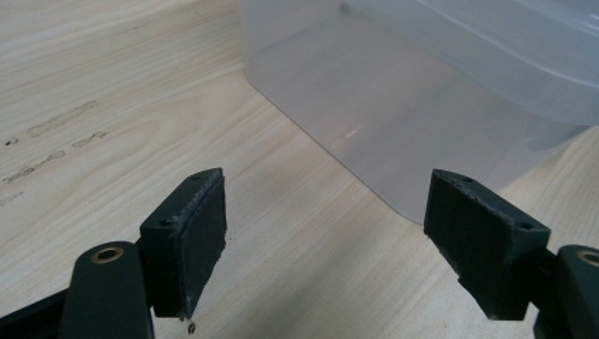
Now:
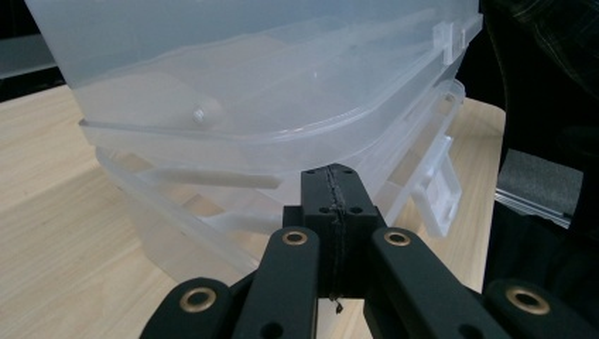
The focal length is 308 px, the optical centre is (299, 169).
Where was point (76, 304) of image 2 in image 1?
[174, 112]
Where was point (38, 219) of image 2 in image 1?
[129, 23]
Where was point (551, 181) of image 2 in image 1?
out of view
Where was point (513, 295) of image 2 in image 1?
on the gripper
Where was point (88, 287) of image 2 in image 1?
[184, 98]
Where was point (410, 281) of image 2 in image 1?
on the gripper
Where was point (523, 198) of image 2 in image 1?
out of view
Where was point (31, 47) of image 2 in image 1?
out of view
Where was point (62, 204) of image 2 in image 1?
[153, 12]
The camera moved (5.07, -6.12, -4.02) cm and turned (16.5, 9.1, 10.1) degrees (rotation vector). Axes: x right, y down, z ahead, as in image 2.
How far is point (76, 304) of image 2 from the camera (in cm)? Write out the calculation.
Match in image 1: (174, 112)
Lens distortion: small
Without the rotation = (174, 112) rotated by (-16.5, -9.1, -10.1) degrees = (112, 229)
Parallax in y = 229 − 304 = -75 px
Pixels from centre = 229 − 169 = 60 px
Depth = (focal length × move down − pixels from centre × move ahead) / parallax = (308 × (-6.12) − 60 × (-4.02)) / (-75) = (-1884.96 − (-241.2)) / (-75) = -1643.76 / (-75) = 21.9 cm
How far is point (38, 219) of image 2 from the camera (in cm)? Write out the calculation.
Match in image 1: (129, 23)
Lens distortion: small
Without the rotation = (129, 23) rotated by (-16.5, -9.1, -10.1) degrees = (59, 147)
Parallax in y = 147 − 219 = -72 px
Pixels from centre = 147 − 169 = -22 px
Depth = (focal length × move down − pixels from centre × move ahead) / parallax = (308 × (-6.12) − (-22) × (-4.02)) / (-72) = (-1884.96 − 88.44) / (-72) = -1973.4 / (-72) = 27.4 cm
